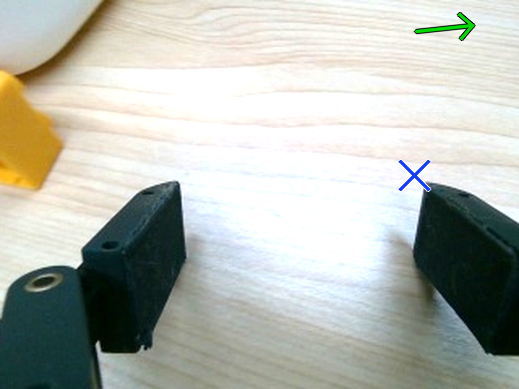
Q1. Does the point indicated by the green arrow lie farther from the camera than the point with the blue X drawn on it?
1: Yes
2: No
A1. 1

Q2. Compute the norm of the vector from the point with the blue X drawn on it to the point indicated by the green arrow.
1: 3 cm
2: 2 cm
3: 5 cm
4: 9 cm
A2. 4

